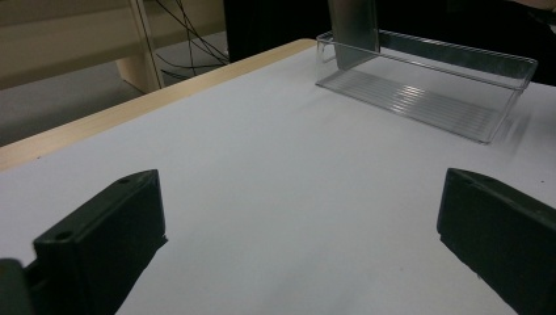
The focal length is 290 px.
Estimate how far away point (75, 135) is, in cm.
38.3
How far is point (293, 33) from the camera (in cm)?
139.3
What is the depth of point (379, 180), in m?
0.290
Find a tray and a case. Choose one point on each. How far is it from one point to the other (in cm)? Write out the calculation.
Tray: at (426, 99), depth: about 39.4 cm
Case: at (354, 30), depth: about 43.0 cm
Difference across the image: about 14.3 cm
Depth difference = 43.0 - 39.4 = 3.6 cm
Total distance = sqrt(difference across the image^2 + depth difference^2) = sqrt(14.3^2 + 3.6^2) = 14.7 cm
